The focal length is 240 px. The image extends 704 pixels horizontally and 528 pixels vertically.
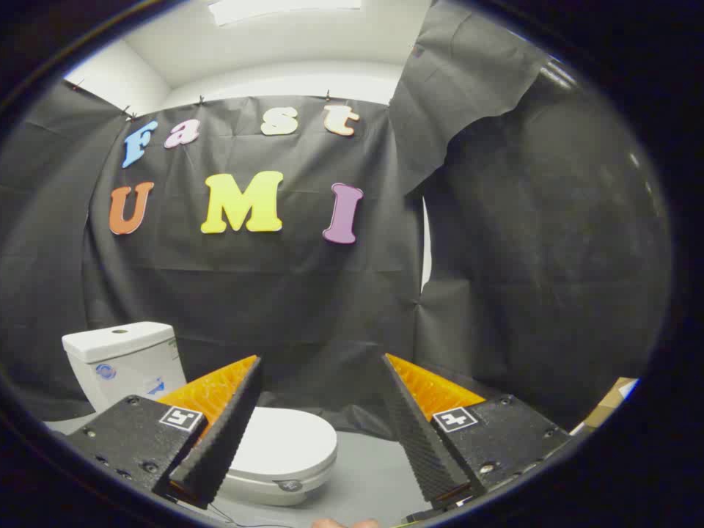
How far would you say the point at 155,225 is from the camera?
915mm

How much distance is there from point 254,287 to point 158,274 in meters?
0.57

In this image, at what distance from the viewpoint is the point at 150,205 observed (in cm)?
88.8

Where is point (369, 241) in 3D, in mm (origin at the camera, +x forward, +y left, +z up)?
(1091, -81, 118)

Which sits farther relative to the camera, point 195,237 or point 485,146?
point 195,237

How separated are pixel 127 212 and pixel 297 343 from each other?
1.31 m

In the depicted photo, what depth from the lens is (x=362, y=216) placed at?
109.5 cm

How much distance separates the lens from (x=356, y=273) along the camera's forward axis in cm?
110.2

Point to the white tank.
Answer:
(122, 359)

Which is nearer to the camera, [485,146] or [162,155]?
[485,146]

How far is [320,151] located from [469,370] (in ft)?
4.06

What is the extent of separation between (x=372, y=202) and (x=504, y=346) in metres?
0.89

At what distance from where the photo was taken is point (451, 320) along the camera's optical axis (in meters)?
0.78

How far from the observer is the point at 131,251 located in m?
0.89

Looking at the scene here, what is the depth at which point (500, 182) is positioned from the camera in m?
0.54

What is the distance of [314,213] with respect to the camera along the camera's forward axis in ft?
3.46

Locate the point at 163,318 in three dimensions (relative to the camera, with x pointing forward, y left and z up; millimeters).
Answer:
(944, 1007, -342)
